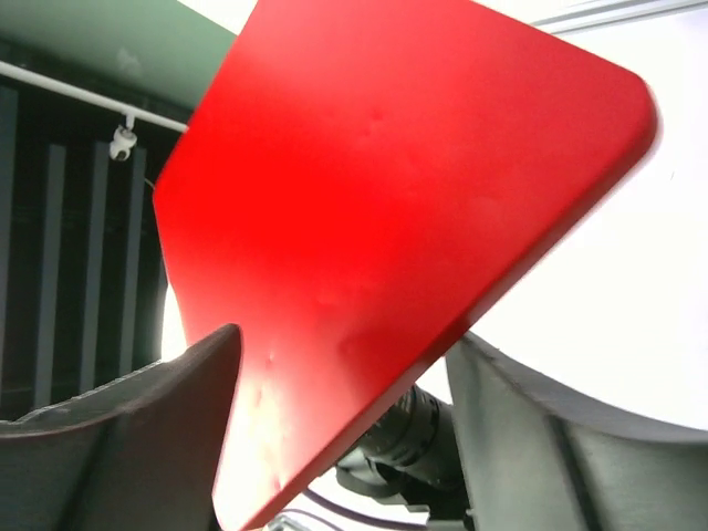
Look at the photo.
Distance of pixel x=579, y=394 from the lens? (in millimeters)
It's 87 millimeters away.
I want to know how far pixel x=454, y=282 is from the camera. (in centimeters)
Estimated at 11.5 centimeters.
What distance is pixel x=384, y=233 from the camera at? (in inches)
Somewhere near 5.3 inches.
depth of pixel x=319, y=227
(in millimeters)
158 millimeters, roughly.
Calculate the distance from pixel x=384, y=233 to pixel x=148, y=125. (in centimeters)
It's about 211.5 centimeters.
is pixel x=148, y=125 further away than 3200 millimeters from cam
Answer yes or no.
no
